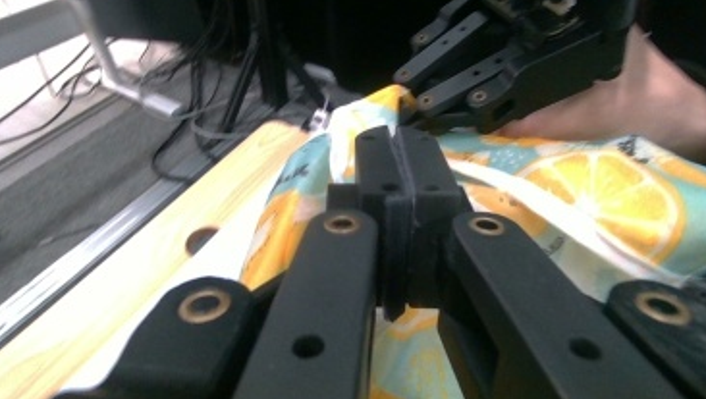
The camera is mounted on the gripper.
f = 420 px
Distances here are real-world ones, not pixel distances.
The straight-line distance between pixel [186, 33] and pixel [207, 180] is 149.1 centimetres.
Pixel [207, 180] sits 61.7 centimetres from the camera.
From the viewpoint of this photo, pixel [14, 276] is 118.5 centimetres away.
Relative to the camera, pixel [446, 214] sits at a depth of 9.0 centimetres.
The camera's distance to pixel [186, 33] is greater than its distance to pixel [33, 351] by 139.4 centimetres.
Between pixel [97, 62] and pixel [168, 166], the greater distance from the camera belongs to pixel [97, 62].
